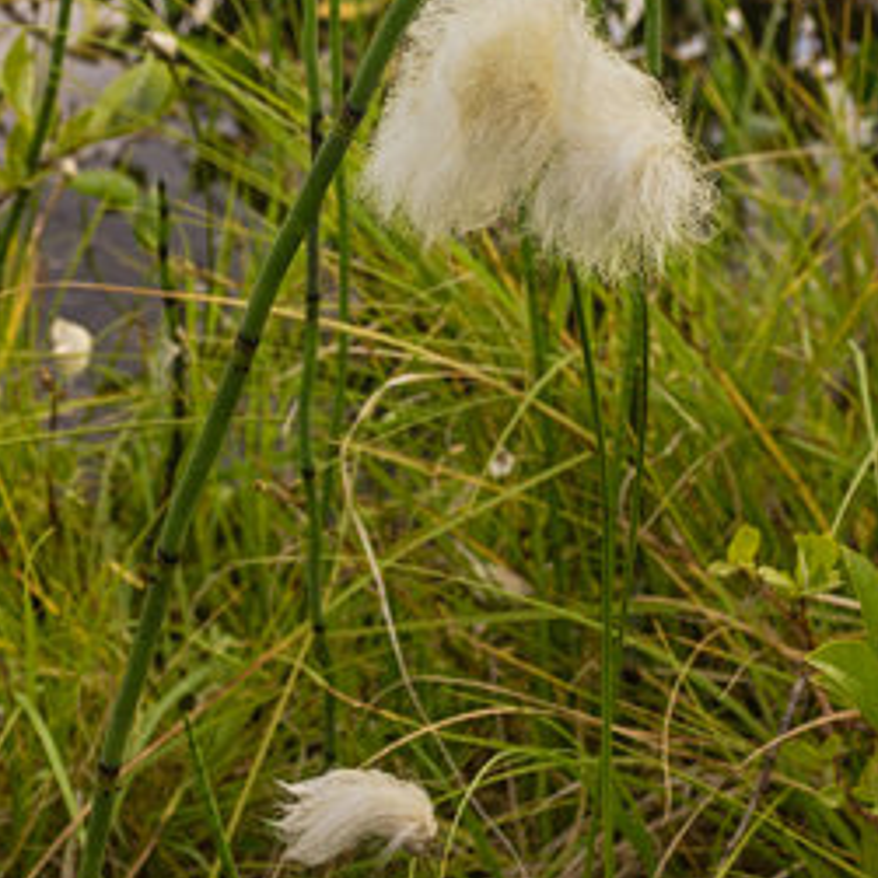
### Estimate the camera's range to the spot at (515, 29). A rough figure will do.
About 55cm

### Estimate the camera's range to the cottongrass at (533, 127). A rough figure will do.
About 55cm

### Estimate the camera's range to the green stem at (313, 194). A rough figure will do.
About 52cm

### Estimate the camera's range to the spot at (529, 40). A rough figure will do.
About 55cm

